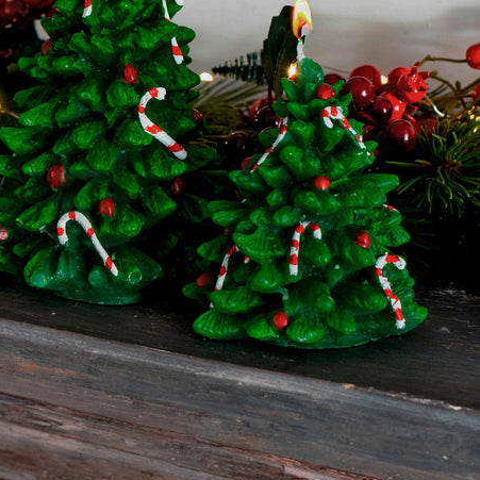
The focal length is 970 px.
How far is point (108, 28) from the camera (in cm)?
36.9
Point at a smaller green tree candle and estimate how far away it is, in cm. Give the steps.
Position in the image: (308, 234)
Opposite edges: (301, 32), (301, 347)
Size in pixels = 347 − 32 = 315 px
Real size ≈ 11.2 cm
Distance from the camera = focal length × real size ÷ size in pixels = 970 × 11.2 ÷ 315 = 34.5 cm
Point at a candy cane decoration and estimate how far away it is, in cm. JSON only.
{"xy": [174, 39], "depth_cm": 38.2}
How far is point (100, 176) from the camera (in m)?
0.373
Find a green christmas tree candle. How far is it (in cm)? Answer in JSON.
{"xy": [99, 130], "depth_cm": 37.0}
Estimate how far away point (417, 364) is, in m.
0.339
